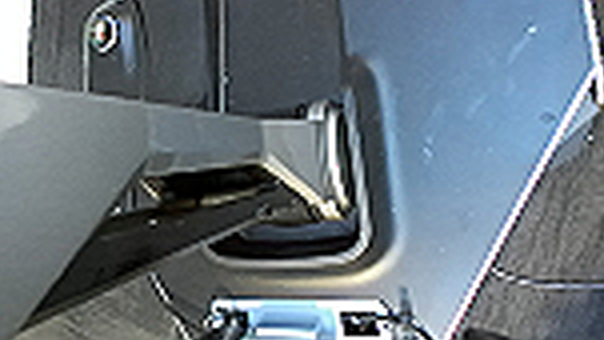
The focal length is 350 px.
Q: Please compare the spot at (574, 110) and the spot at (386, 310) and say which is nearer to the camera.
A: spot at (574, 110)
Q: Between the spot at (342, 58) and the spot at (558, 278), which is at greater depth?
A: spot at (558, 278)
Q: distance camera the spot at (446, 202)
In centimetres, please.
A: 35.3
